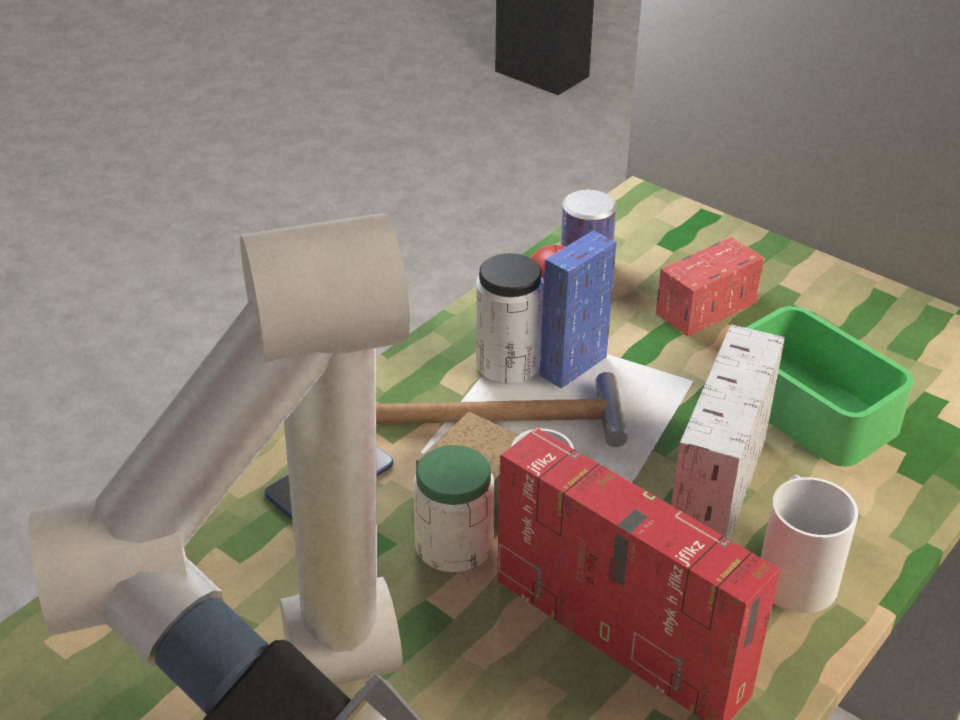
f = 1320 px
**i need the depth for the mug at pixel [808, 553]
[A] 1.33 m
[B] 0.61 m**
A

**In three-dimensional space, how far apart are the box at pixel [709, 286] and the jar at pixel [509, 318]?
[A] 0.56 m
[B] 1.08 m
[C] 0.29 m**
C

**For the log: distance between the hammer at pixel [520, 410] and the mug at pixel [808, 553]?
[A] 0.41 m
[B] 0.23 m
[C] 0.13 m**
A

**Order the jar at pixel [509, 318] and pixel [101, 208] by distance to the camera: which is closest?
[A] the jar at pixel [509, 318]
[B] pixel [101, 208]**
A

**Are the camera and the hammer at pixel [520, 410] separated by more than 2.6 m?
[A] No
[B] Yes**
A

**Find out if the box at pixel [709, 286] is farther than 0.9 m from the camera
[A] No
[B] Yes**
B

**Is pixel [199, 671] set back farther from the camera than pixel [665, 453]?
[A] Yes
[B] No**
B

